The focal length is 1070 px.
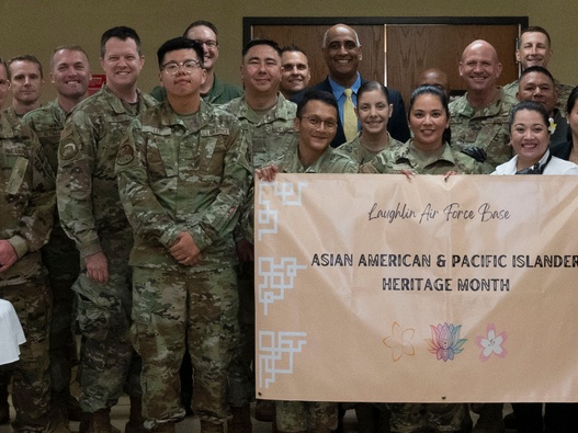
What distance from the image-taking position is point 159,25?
9235mm

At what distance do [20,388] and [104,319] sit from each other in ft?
1.62

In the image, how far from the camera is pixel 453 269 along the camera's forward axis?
425 cm

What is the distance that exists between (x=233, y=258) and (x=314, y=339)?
0.50 meters

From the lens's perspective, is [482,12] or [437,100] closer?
[437,100]

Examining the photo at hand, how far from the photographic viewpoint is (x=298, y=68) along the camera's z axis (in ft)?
17.2

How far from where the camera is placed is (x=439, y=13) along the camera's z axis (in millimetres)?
9115

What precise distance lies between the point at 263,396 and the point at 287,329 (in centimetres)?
29

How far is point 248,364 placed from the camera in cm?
473

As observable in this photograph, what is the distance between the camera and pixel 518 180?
423 centimetres

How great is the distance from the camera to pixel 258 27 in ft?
30.2

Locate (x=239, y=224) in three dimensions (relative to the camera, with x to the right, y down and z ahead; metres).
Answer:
(-0.22, 0.03, 4.70)

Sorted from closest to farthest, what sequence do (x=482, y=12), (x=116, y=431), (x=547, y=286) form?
(x=547, y=286), (x=116, y=431), (x=482, y=12)

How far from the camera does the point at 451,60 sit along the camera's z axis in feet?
29.9

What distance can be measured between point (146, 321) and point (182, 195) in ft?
1.77

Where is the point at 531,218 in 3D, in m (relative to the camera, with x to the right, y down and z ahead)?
(0.97, 0.01, 4.23)

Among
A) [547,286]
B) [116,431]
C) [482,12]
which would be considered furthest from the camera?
[482,12]

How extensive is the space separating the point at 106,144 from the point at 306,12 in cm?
474

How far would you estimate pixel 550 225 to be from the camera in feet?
13.8

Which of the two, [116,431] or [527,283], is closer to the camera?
[527,283]

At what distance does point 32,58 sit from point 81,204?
135 centimetres

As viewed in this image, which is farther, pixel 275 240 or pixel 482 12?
pixel 482 12

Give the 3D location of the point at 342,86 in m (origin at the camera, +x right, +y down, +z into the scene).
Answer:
(0.26, -0.64, 5.21)
